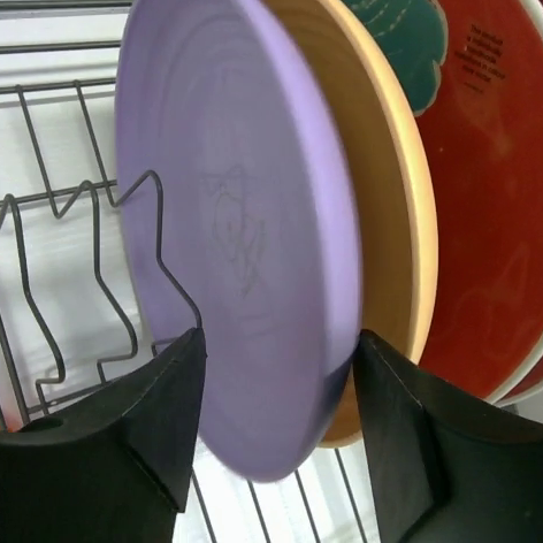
**Question:** left or right: which way does the dish rack located at (x=329, y=511) go to reach the lavender plate located at (x=222, y=111)?
**Answer:** left

**Question:** Toward the dish rack located at (x=329, y=511): does the lavender plate located at (x=222, y=111) go closer to the camera or farther from the camera?
**Answer:** farther

**Question:** On the screen, to get to the lavender plate located at (x=222, y=111), which vertical direction does the dish rack located at (x=329, y=511) need to take?
**Answer:** up

